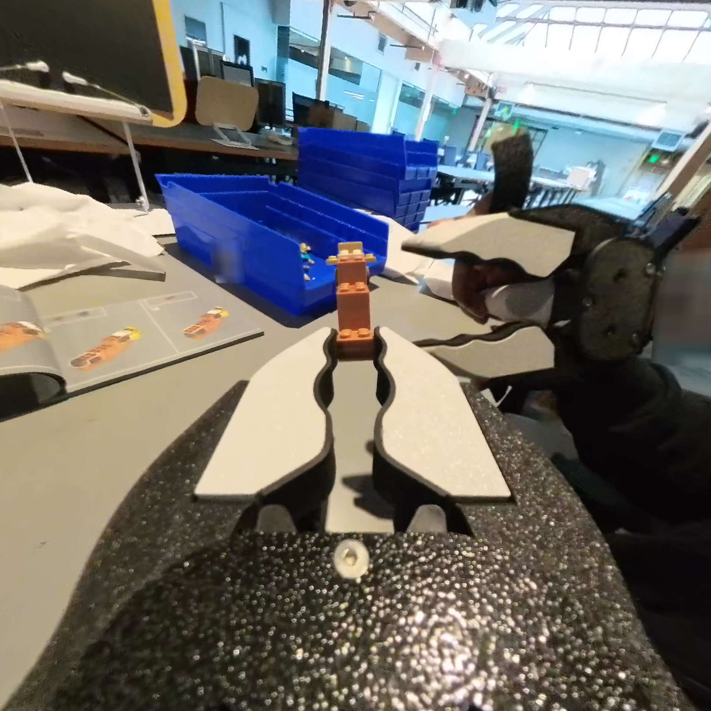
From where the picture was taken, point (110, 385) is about 26 cm away.
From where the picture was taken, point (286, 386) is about 9 cm away.
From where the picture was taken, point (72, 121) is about 152 cm away.
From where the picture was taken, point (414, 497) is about 7 cm away.
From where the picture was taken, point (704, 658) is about 15 cm away.
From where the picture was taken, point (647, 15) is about 401 cm away.
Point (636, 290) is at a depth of 17 cm.
